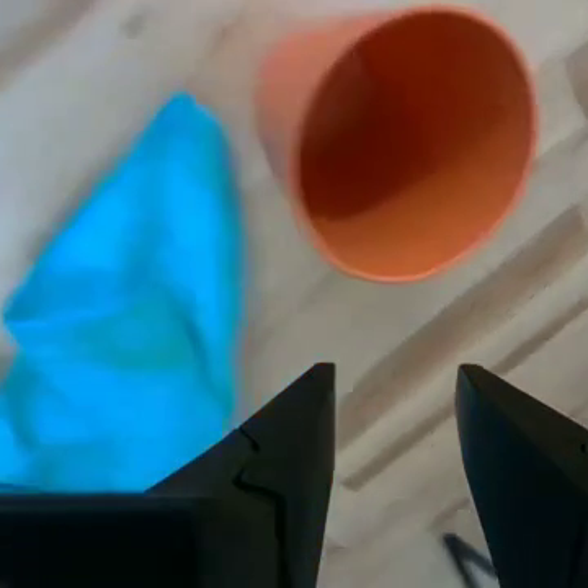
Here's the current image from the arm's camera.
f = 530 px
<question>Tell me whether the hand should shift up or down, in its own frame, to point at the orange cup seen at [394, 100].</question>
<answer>Up.</answer>
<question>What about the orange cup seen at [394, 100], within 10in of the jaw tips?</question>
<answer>Yes.</answer>
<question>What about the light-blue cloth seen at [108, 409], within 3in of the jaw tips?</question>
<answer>No.</answer>
